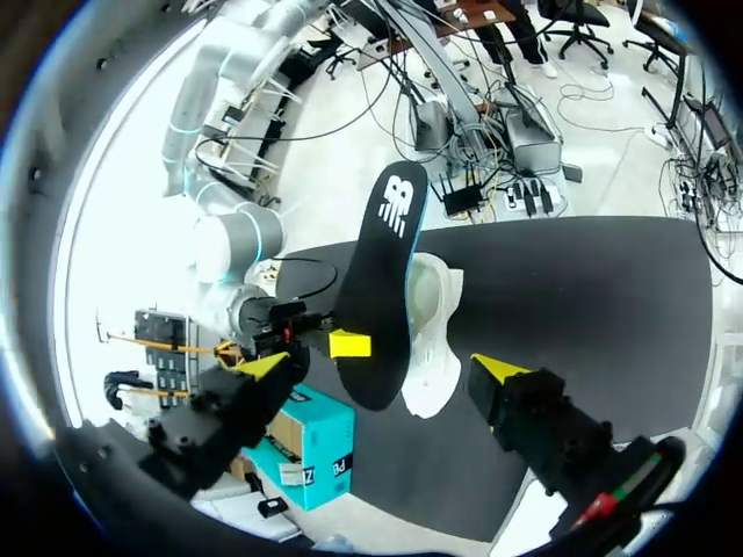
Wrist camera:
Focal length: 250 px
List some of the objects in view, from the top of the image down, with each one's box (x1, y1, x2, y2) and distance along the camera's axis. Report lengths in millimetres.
- power strip: [505, 186, 562, 214], 955 mm
- teal cardboard box: [243, 384, 355, 511], 386 mm

